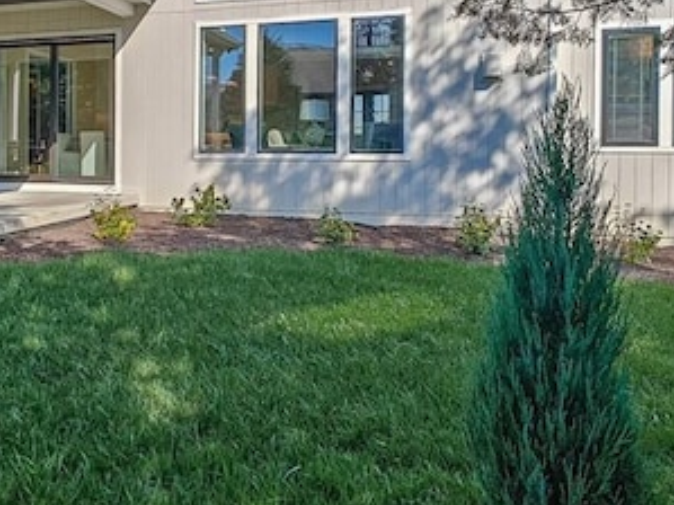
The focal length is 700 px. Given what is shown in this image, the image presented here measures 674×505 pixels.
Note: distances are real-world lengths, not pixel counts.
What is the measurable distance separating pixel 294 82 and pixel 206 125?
135 cm

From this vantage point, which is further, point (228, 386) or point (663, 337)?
point (663, 337)

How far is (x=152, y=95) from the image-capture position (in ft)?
30.9

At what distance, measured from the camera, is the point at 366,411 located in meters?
3.21

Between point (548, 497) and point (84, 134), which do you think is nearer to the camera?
point (548, 497)

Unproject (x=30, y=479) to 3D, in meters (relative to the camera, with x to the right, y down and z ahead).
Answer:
(-1.08, 0.79, 2.45)

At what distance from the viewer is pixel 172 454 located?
272 cm

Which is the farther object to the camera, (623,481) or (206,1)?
(206,1)

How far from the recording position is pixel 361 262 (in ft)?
21.3

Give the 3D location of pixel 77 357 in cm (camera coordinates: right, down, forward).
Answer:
(-139, 55, 369)

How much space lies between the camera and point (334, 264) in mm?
6306

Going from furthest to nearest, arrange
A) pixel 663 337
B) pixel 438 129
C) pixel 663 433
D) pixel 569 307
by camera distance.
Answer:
pixel 438 129 > pixel 663 337 > pixel 663 433 > pixel 569 307

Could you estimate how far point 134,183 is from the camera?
966cm

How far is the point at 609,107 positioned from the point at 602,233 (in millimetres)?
7535

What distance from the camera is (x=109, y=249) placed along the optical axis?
6.75 meters

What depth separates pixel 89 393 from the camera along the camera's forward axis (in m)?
3.22

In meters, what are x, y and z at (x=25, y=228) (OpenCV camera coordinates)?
(-3.43, -0.26, 7.35)

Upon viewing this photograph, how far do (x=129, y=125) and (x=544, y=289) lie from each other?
345 inches

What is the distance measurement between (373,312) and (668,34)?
2.39 meters

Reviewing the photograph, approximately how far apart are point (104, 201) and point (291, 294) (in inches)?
167

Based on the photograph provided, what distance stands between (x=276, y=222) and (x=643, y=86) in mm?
4638

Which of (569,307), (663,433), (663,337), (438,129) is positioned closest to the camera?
(569,307)

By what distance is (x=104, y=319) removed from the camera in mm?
4345
